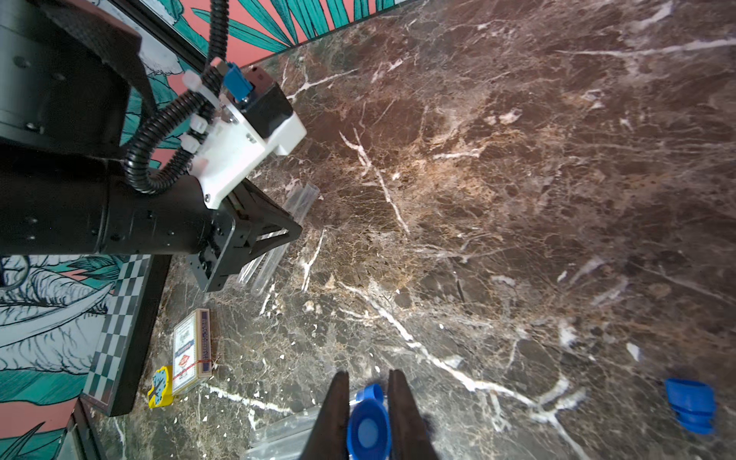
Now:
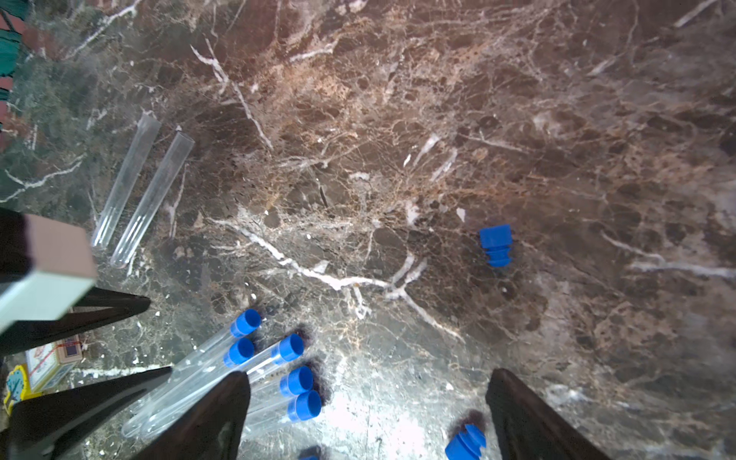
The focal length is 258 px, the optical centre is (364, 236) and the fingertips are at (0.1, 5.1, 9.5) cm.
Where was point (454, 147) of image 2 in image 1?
[623, 274]
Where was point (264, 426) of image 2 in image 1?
out of view
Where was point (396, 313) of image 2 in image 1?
[543, 440]
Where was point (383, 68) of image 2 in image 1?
[536, 180]
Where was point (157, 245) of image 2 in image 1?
[289, 294]
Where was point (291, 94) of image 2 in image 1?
[432, 187]
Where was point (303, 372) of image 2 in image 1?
out of view
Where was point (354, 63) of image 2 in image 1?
[502, 169]
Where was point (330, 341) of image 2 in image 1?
[459, 444]
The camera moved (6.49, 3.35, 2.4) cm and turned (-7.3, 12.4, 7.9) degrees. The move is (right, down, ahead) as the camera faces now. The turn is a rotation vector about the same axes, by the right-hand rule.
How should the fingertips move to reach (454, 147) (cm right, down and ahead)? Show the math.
Same point in image 1: (623, 274)
Lens distortion: small
With the camera's turn undone = (623, 274) rotated by (7.3, -12.4, -7.9) degrees = (530, 211)
Parallax in x = 530 − 454 = 76 px
Pixels from centre = 530 − 364 = 166 px
Depth = (focal length × move right − pixels from centre × move ahead) / parallax = (258 × 6.49 − 166 × 2.4) / 76 = (1674.42 − 398.4) / 76 = 1276.02 / 76 = 16.8 cm
Right of the camera ≈ 5.8 cm
Down from the camera ≈ -5.4 cm
From the fingertips = (right, down, depth) − fingertips = (5.8, -5.4, 16.8) − (0.1, 5.1, 9.5) = (5.7, -10.5, 7.3) cm
Would closing now pinch that exact spot? no
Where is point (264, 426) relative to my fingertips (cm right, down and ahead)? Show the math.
Same point in image 1: out of view, so can't triangulate
Depth ≈ 19.3 cm
Right of the camera ≈ -7.5 cm
Down from the camera ≈ 13.3 cm
From the fingertips = (right, down, depth) − fingertips = (-7.5, 13.3, 19.3) − (0.1, 5.1, 9.5) = (-7.6, 8.2, 9.8) cm
Would closing now pinch that exact spot? no
